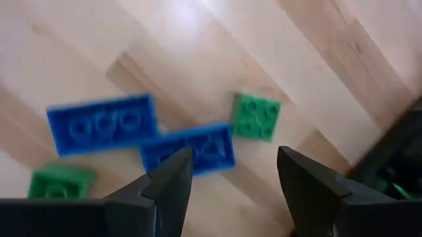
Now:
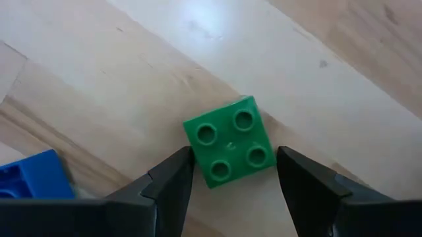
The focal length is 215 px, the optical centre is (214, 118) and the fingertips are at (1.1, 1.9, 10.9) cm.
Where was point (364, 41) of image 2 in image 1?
[343, 59]
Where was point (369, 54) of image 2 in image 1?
[345, 68]
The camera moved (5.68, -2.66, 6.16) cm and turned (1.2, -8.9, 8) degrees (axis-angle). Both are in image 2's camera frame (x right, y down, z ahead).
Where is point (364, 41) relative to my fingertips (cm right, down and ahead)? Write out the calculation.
In image 1: (343, 59)
Lens distortion: small
Without the rotation = (343, 59) rotated by (-1.2, 8.9, -8) degrees = (382, 36)
Disparity in x = 382 - 364 = 18 px
Pixels from centre = 382 - 214 = 168 px
Depth = (focal length * move right - pixels from centre * move ahead) / disparity = (215 * 5.68 - 168 * 6.16) / 18 = (1221.2 - 1034.88) / 18 = 186.32 / 18 = 10.4 cm
Right of the camera = (x - centre x) * depth / focal length = (364 - 214) * 10.4 / 215 = 7.3 cm
Down from the camera = (y - centre y) * depth / focal length = (41 - 118) * 10.4 / 215 = -3.7 cm
From the fingertips = (right, down, depth) - fingertips = (7.3, -3.7, 10.4) - (1.1, 1.9, 10.9) = (6.2, -5.6, -0.5) cm
Between the fingers? no
